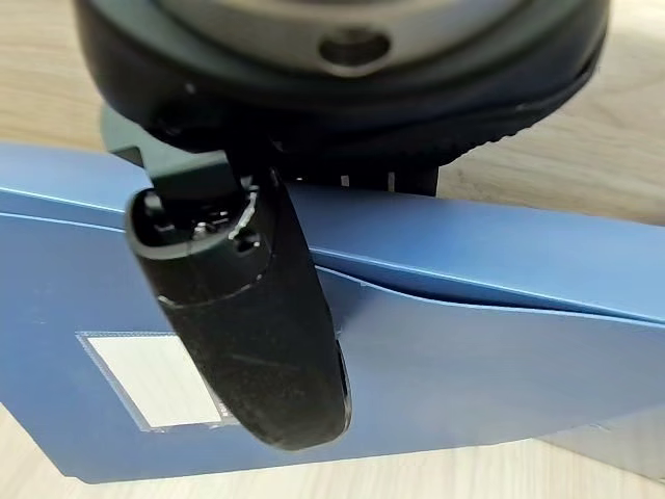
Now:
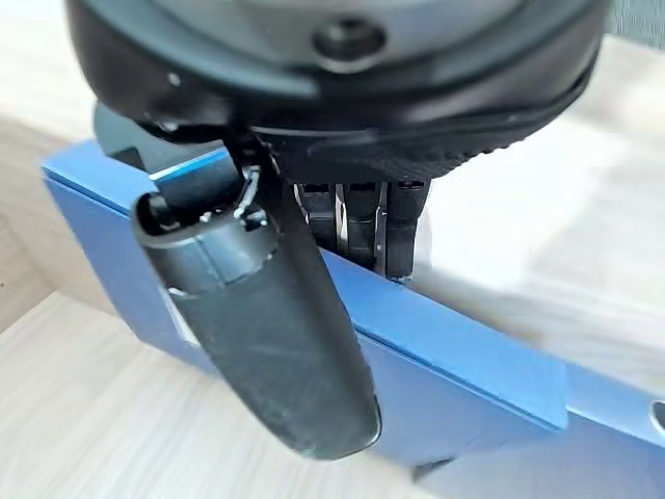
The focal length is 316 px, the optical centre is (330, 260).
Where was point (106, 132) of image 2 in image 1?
on the gripper
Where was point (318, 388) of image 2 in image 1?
moved
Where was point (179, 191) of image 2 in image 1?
on the gripper
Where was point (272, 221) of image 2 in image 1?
on the gripper
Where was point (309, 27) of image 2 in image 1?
moved
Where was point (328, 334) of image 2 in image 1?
on the gripper
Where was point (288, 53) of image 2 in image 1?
moved
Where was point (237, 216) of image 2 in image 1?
moved
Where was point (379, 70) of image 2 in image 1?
on the gripper
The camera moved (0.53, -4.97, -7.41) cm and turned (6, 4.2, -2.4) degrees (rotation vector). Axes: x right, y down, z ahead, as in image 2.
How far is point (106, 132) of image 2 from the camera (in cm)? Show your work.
Same point in image 1: it moves with the camera, so can't triangulate
Estimated depth: about 5.8 cm
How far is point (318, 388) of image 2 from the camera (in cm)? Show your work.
Same point in image 1: it moved, so can't triangulate
Estimated depth: about 7.0 cm
